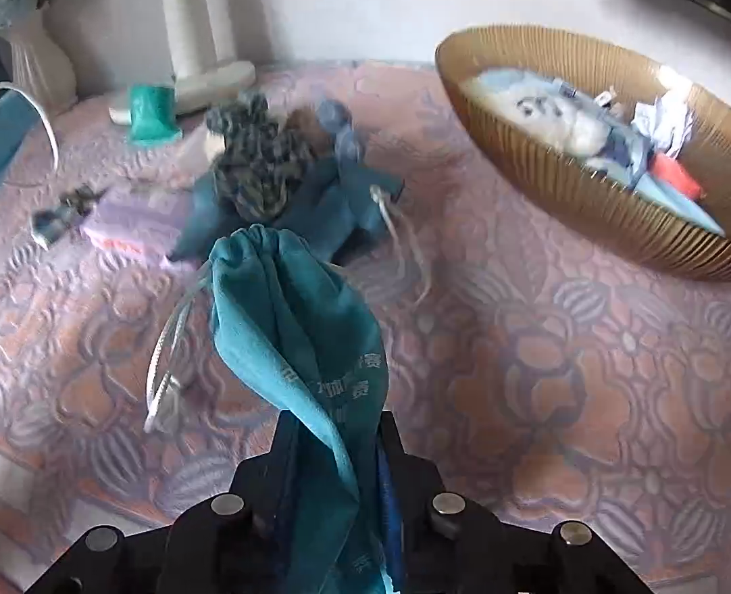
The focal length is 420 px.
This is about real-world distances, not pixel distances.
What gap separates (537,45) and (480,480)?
1.067ft

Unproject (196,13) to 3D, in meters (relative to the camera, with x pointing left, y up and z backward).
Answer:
(0.166, 0.297, -0.332)

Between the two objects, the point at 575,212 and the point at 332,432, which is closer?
the point at 332,432

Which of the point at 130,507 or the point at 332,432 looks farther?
the point at 130,507

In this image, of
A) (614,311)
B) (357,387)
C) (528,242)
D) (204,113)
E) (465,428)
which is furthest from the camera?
(204,113)

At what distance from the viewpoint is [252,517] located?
0.227 ft

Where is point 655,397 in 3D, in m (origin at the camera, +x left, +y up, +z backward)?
(-0.132, -0.043, -0.151)

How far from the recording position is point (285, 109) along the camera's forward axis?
0.317 metres

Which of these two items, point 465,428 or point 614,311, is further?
point 614,311

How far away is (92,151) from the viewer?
308 millimetres

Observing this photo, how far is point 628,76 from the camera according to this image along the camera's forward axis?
27.5 centimetres

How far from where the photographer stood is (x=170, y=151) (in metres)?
0.290

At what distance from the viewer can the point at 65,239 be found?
233 mm

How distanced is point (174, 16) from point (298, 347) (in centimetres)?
41.3

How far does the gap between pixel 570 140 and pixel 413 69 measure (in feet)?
0.773

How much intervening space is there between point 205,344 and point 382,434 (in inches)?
4.28

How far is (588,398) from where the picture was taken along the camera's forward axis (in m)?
0.154

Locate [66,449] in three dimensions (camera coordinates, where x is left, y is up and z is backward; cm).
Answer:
(13.1, -6.6, -14.0)

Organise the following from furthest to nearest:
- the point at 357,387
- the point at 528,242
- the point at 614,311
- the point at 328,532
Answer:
the point at 528,242, the point at 614,311, the point at 357,387, the point at 328,532

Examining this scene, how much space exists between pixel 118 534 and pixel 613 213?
0.184m

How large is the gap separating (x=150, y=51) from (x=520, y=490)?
59.5 cm

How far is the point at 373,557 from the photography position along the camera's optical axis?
8.8cm

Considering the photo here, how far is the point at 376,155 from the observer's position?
0.268 m
